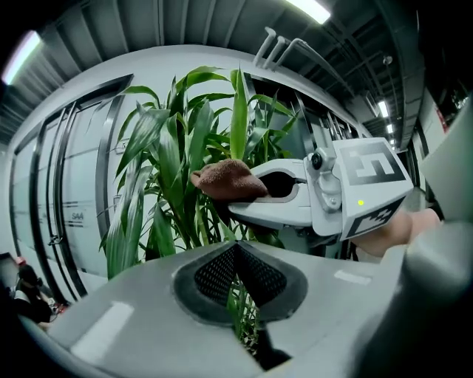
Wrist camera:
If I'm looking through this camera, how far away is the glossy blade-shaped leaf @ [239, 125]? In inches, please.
7 in
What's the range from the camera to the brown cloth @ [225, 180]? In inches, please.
4 in
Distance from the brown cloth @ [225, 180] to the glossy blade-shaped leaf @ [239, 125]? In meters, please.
0.11 m
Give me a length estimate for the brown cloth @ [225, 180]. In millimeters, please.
65 mm
